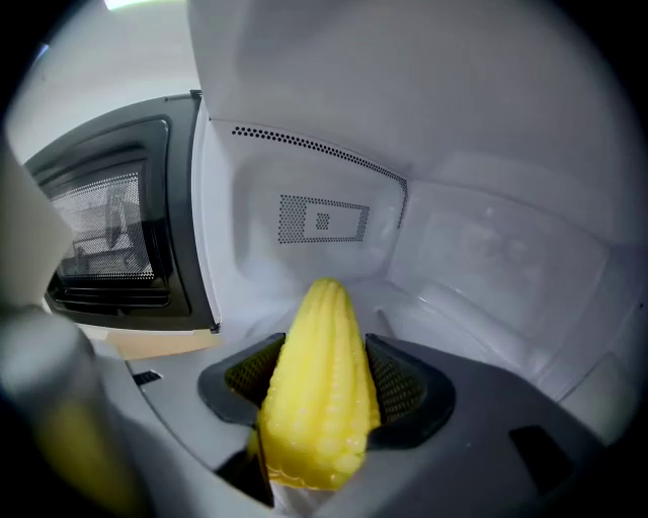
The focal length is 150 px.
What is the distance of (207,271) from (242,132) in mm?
118

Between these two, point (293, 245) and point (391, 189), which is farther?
point (391, 189)

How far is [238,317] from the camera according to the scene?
0.140 meters

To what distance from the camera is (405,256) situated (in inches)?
9.34

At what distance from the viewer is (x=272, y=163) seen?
0.111 meters

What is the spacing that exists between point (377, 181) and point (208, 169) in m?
0.183

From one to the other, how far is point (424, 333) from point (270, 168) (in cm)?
23.3

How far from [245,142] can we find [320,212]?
0.354 ft

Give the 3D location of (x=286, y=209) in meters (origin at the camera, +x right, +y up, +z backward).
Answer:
(-0.040, 0.051, -0.151)

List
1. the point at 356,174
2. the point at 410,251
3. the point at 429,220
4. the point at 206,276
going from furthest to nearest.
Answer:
the point at 410,251
the point at 429,220
the point at 356,174
the point at 206,276

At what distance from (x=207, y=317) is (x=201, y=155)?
0.156m

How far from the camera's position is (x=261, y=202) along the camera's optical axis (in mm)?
128

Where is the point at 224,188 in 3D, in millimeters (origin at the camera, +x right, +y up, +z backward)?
(-74, 52, -96)

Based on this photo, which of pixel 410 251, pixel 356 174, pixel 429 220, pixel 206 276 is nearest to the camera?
pixel 206 276

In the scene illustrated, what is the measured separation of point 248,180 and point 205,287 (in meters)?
0.107

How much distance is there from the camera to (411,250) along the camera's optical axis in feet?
0.747

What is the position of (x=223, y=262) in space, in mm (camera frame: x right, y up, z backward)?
(-88, -3, -118)

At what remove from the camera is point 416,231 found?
0.712 ft

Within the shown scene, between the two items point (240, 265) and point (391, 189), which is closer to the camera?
point (240, 265)

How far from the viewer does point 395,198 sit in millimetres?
210

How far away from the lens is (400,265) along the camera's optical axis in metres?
0.245

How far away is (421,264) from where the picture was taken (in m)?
0.216

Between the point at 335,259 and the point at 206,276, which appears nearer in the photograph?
the point at 206,276
